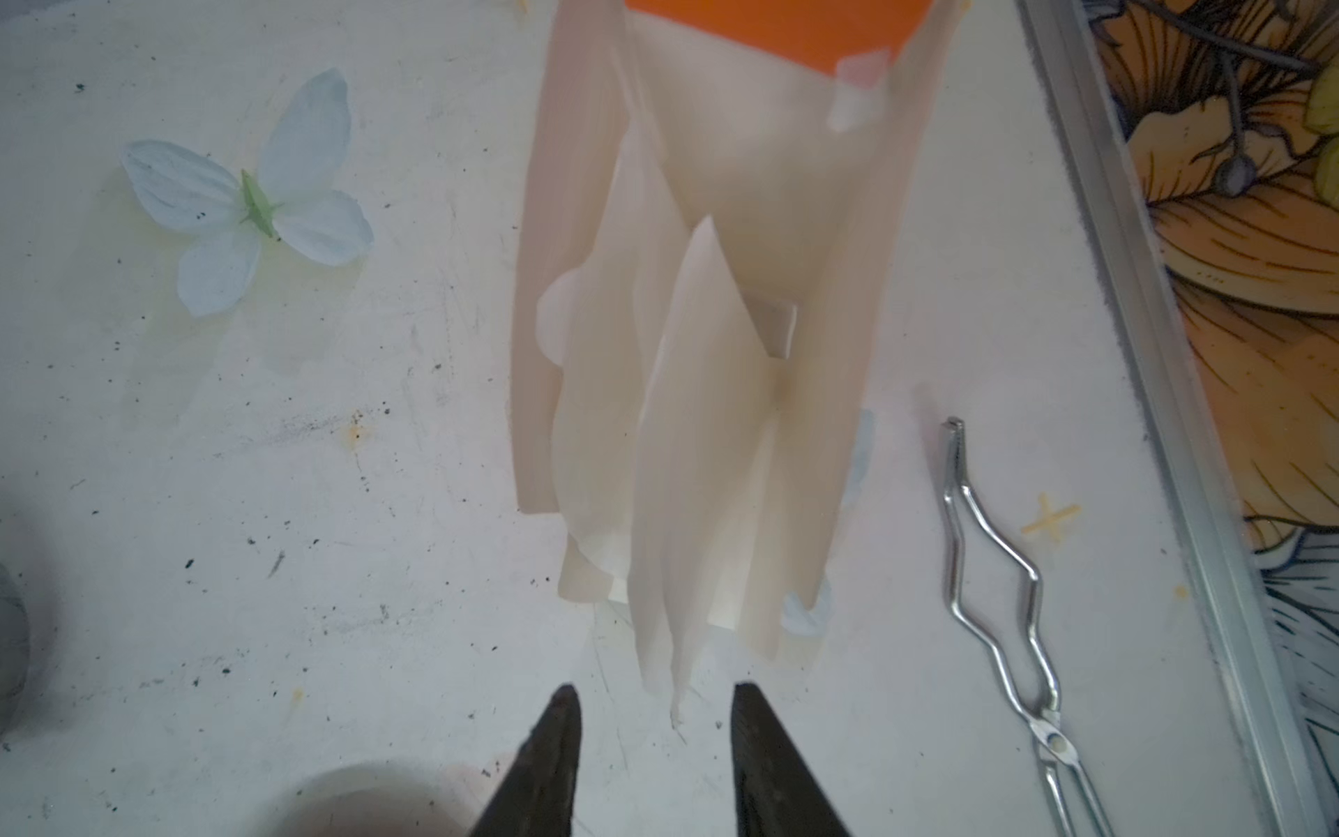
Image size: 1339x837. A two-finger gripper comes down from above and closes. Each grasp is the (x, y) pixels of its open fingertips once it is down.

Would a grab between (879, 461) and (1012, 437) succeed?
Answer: Yes

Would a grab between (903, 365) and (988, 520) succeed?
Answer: Yes

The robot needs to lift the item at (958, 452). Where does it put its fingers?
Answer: [[886, 474], [1001, 418]]

